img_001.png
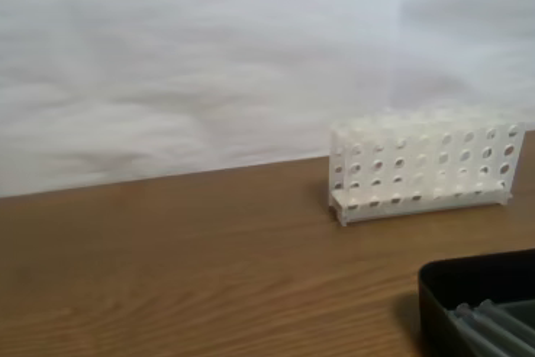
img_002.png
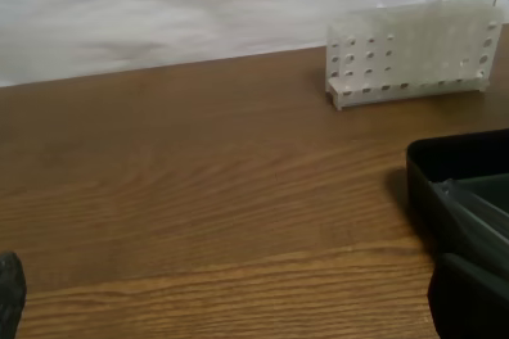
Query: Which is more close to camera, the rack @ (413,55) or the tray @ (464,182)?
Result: The tray
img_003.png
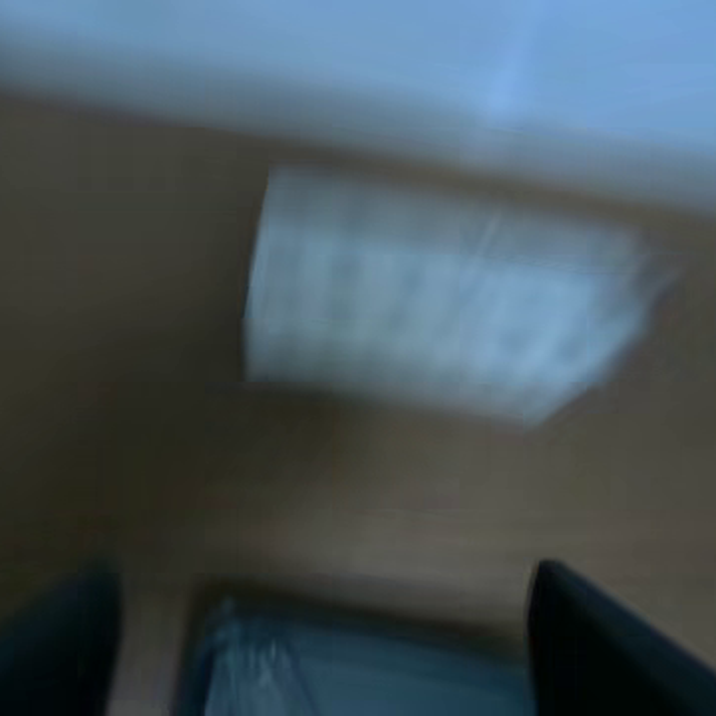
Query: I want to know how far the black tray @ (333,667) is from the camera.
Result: 33.7 centimeters
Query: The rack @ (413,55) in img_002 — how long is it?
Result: 18.8 centimeters
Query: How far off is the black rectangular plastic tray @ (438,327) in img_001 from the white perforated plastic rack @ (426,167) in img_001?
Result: 20.5 centimeters
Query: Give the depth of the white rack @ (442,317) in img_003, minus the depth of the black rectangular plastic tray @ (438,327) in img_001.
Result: 11.2 centimeters
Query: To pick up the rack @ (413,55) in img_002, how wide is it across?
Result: 10.4 centimeters
